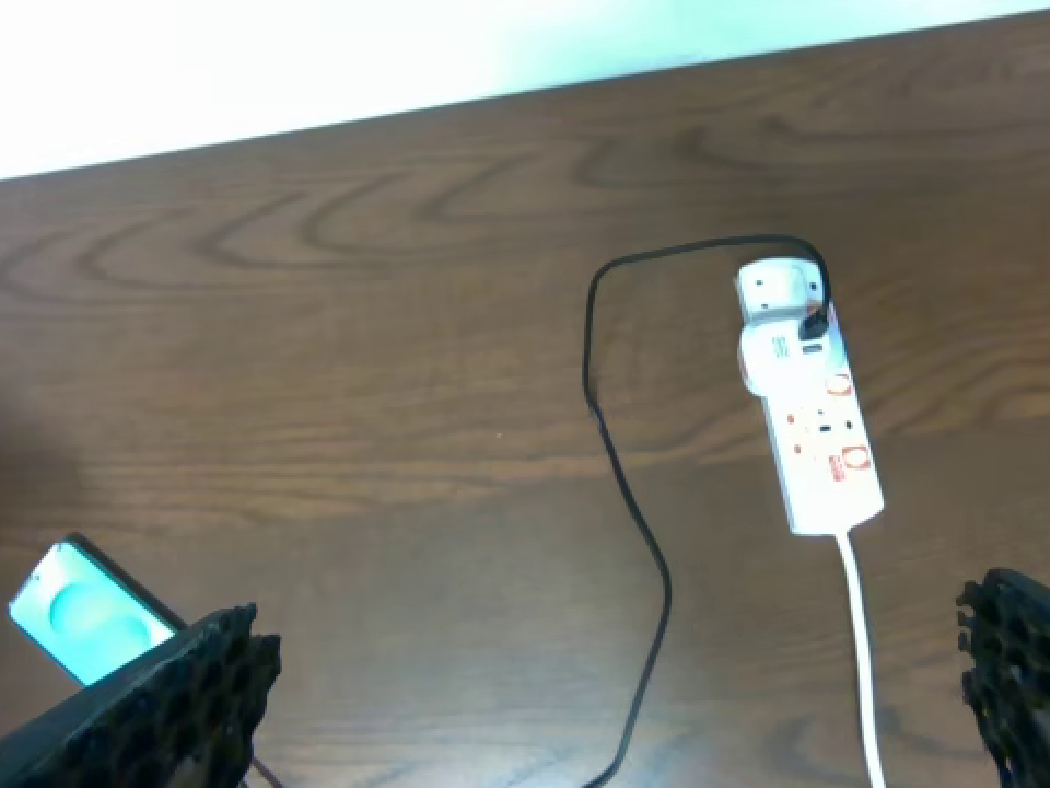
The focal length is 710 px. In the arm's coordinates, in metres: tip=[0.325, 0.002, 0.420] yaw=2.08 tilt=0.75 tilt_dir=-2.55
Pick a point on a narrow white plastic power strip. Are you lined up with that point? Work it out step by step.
Narrow white plastic power strip: at (832, 495)
Where the gripper would land if lowered vertically: (639, 630)
Offset right in the image ≈ 0.135 m
Offset up in the image ≈ 0.090 m
Image right, in the arm's axes = (cos(yaw), sin(yaw)) = (cos(2.08), sin(2.08)) = (-0.487, 0.873)
Image up, in the arm's axes = (-sin(yaw), cos(yaw)) = (-0.873, -0.487)
Move = offset right × image right + offset up × image up = 0.135 × (-0.487, 0.873) + 0.090 × (-0.873, -0.487) = (-0.144, 0.074) m
New position = tip + move = (0.325, 0.002) + (-0.144, 0.074) = (0.181, 0.076) m
Length of the move = √((-0.144)² + 0.074²) = 0.162 m
Lined up (within 0.02 m)? 0.162 ≥ 0.02, so no
